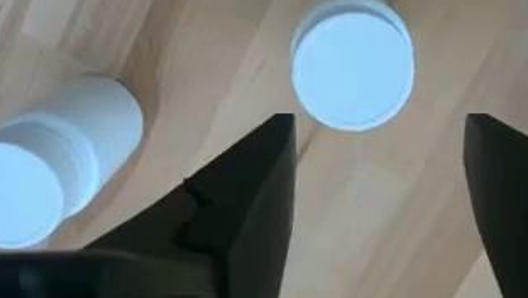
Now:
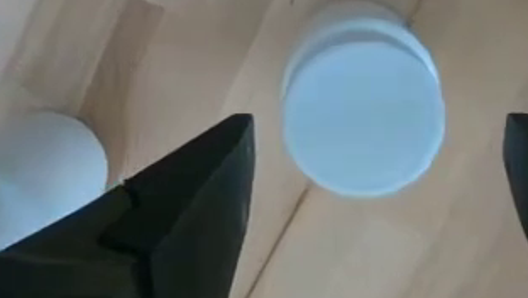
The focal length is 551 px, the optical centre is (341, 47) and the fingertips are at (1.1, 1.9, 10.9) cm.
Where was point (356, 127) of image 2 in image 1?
[349, 76]
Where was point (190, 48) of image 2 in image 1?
[212, 22]
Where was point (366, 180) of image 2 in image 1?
[356, 115]
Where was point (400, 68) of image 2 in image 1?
[382, 36]
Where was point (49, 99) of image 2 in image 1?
[95, 65]
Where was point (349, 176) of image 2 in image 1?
[344, 112]
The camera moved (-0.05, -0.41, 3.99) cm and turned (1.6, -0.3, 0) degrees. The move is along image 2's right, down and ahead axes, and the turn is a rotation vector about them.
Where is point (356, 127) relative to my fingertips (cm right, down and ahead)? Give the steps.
Same point in image 1: (349, 76)
Lens distortion: small
Corrected for the turn = (349, 76) rotated by (-1.6, 0.3, 0) degrees = (352, 91)
Shift in y = 91 - 127 = -36 px
Pixels from centre = 91 - 47 = 44 px
Depth = (focal length · move down - pixels from centre · move ahead) / shift = (551 · (-0.41) - 44 · 3.99) / (-36) = (-225.91 - 175.56) / (-36) = -401.47 / (-36) = 11.2 cm
Right of the camera = (x - centre x) · depth / focal length = (356 - 341) · 11.2 / 551 = 0.3 cm
Down from the camera = (y - centre y) · depth / focal length = (127 - 47) · 11.2 / 551 = 1.6 cm
Offset = (right, down, depth) - fingertips = (0.3, 1.6, 11.2) - (1.1, 1.9, 10.9) = (-0.8, -0.3, 0.3) cm
Between the fingers? yes
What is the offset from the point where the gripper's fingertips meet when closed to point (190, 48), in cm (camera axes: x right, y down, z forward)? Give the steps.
Same point in image 1: (212, 22)
Lens distortion: small
Corrected for the turn = (212, 22) rotated by (-1.6, 0.3, 0) degrees = (215, 37)
Shift in x = 215 - 190 = 25 px
Pixels from centre = 215 - 341 = -126 px
Depth = (focal length · move right - pixels from centre · move ahead) / shift = (551 · (-0.05) - (-126) · 3.99) / 25 = (-27.55 - (-502.74)) / 25 = 475.19 / 25 = 19.0 cm
Right of the camera = (x - centre x) · depth / focal length = (190 - 341) · 19.0 / 551 = -5.2 cm
Down from the camera = (y - centre y) · depth / focal length = (48 - 47) · 19.0 / 551 = 0.0 cm
Offset = (right, down, depth) - fingertips = (-5.2, 0.0, 19.0) - (1.1, 1.9, 10.9) = (-6.3, -1.9, 8.1) cm
Between the fingers? no
